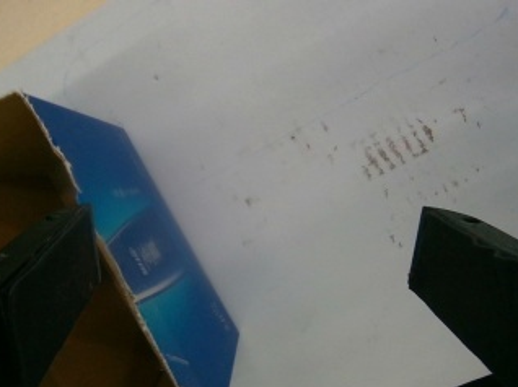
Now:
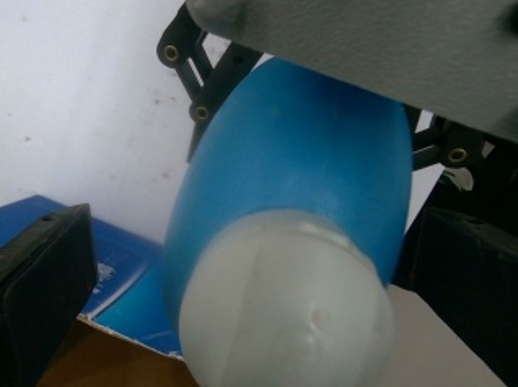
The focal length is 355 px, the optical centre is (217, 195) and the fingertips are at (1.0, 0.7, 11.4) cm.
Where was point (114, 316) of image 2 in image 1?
[153, 312]
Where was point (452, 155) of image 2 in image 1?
out of view
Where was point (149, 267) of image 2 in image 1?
[184, 273]
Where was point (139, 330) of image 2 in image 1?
[167, 344]
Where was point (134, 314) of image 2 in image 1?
[167, 321]
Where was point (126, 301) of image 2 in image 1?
[164, 300]
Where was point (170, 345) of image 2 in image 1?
[184, 379]
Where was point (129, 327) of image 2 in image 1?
[162, 335]
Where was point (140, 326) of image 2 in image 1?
[169, 339]
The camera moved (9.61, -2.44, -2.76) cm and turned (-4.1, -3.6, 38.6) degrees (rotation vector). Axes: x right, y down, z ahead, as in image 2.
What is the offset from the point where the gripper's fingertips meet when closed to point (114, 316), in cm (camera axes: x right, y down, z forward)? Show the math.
Same point in image 1: (153, 312)
Lens distortion: small
Without the rotation = (153, 312) rotated by (4.1, 3.6, -38.6) degrees = (252, 293)
Parallax in x = 252 − 114 = 138 px
Pixels from centre = 252 − 217 = 35 px
Depth = (focal length × move right − pixels from centre × move ahead) ÷ parallax = (355 × 9.61 − 35 × (-2.76)) ÷ 138 = (3411.55 − (-96.6)) ÷ 138 = 3508.15 ÷ 138 = 25.4 cm
Right of the camera = (x − centre x) × depth ÷ focal length = (114 − 217) × 25.4 ÷ 355 = -7.4 cm
Down from the camera = (y − centre y) × depth ÷ focal length = (316 − 195) × 25.4 ÷ 355 = 8.7 cm
Offset = (right, down, depth) − fingertips = (-7.4, 8.7, 25.4) − (1.0, 0.7, 11.4) = (-8.4, 8.0, 14.0) cm
Is that point where the fingertips would close? no
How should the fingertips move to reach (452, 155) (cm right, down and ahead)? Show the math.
Same point in image 1: out of view, so can't triangulate
Estimated depth ≈ 10.3 cm
Right of the camera = (x − centre x) × depth ÷ focal length = (452 − 217) × 10.3 ÷ 355 = 6.8 cm
Down from the camera = (y − centre y) × depth ÷ focal length = (155 − 195) × 10.3 ÷ 355 = -1.2 cm
Offset = (right, down, depth) − fingertips = (6.8, -1.2, 10.3) − (1.0, 0.7, 11.4) = (5.8, -1.9, -1.1) cm
Is that point where the fingertips would close? no
